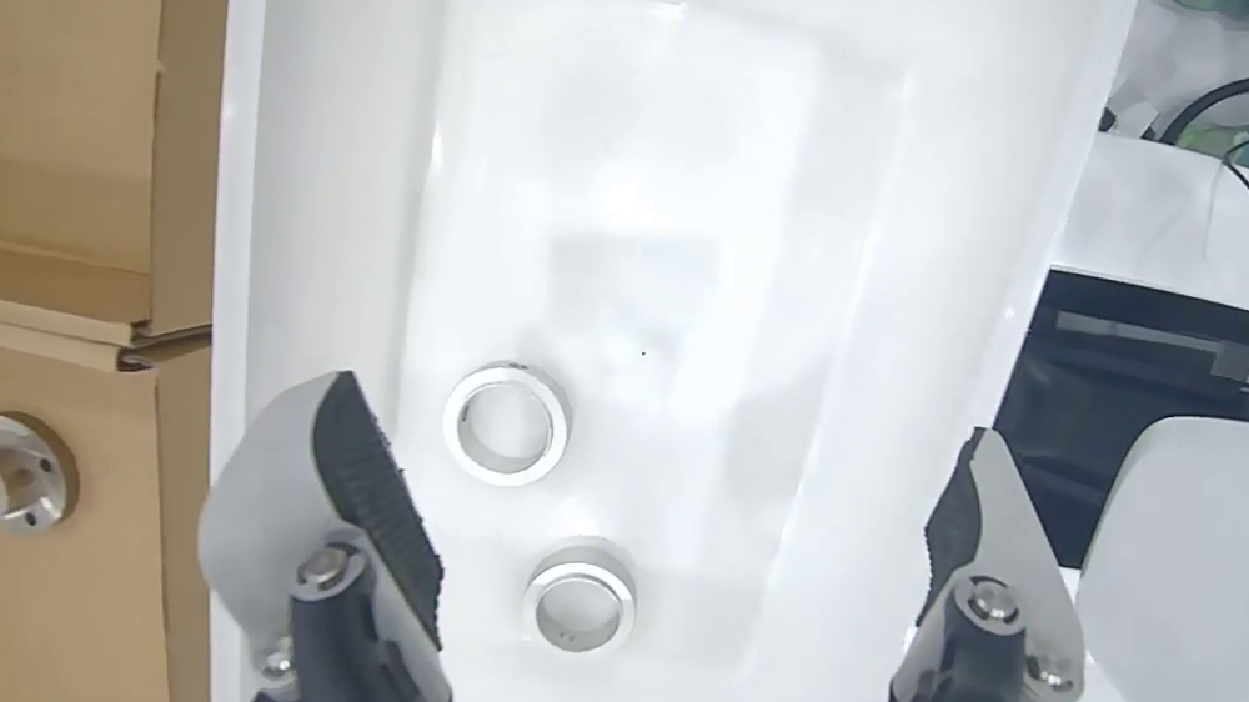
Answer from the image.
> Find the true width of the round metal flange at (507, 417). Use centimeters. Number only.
4.9
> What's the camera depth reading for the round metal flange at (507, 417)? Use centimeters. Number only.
24.5
